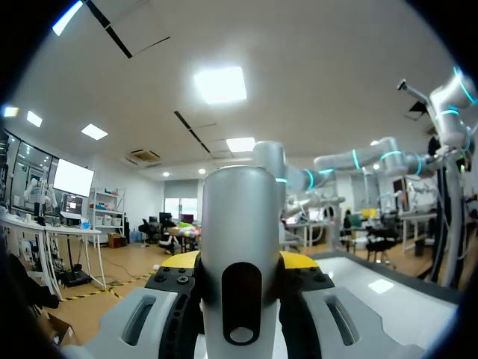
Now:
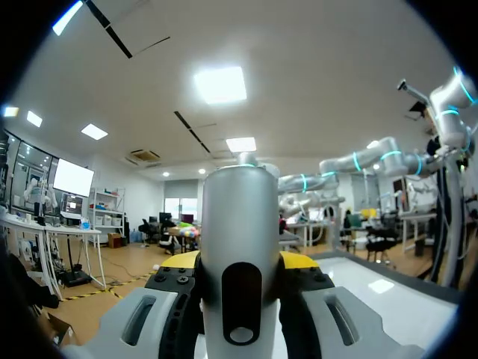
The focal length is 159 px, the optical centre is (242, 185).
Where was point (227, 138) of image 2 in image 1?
[227, 138]
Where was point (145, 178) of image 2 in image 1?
[145, 178]
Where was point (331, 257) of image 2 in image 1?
[331, 257]
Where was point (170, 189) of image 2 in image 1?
[170, 189]
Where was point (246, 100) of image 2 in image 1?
[246, 100]
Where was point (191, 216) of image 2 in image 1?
[191, 216]
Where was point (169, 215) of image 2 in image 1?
[169, 215]
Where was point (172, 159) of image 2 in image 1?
[172, 159]
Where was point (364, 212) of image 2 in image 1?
[364, 211]
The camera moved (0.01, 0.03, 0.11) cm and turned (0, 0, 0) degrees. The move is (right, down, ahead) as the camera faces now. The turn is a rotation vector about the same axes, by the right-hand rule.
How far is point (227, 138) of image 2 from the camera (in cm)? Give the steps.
Same point in image 1: (227, 138)
Lens distortion: small
With the camera's turn undone = (227, 138) rotated by (0, 0, 0) degrees = (227, 138)
Disparity in x = 227 − 227 = 0 px, too small to triangulate
Estimated depth ≈ 325.6 cm
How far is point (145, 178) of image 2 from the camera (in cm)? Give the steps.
Same point in image 1: (145, 178)
Lens distortion: too large to triangulate
Estimated depth ≈ 487.1 cm
